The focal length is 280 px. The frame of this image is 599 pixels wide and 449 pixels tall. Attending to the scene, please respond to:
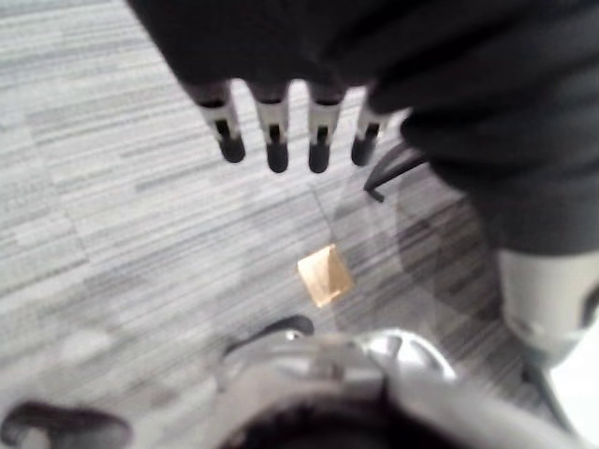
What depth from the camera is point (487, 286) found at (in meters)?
0.793

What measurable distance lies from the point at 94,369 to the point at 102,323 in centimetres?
7.6

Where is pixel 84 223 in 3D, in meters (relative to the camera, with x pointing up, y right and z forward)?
(0.018, -0.400, 0.509)

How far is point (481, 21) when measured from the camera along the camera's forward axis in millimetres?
49

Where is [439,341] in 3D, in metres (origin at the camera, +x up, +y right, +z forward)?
(-0.274, 0.333, 0.715)

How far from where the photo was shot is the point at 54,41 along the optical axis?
0.527m

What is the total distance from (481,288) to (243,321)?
2.124 ft

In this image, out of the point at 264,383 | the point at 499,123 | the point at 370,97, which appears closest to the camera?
the point at 499,123

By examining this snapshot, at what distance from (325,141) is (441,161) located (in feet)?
0.245

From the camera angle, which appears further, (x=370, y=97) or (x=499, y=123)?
(x=370, y=97)

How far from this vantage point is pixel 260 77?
0.269 ft

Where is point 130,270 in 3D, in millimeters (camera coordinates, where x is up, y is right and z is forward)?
(-69, -325, 522)

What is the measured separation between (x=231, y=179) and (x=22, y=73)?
40.7 cm

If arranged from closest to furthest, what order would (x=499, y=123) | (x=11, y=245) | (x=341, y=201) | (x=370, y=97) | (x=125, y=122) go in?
(x=499, y=123), (x=370, y=97), (x=11, y=245), (x=125, y=122), (x=341, y=201)

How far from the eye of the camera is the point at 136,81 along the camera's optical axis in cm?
56.9

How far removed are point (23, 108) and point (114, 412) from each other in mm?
560

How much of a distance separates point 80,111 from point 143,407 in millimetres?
553

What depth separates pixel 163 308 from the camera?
1.741ft

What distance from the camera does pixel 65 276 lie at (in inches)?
19.25

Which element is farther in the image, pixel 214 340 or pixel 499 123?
pixel 214 340

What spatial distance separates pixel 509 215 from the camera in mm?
93

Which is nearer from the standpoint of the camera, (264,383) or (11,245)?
(264,383)

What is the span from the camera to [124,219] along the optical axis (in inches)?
20.88
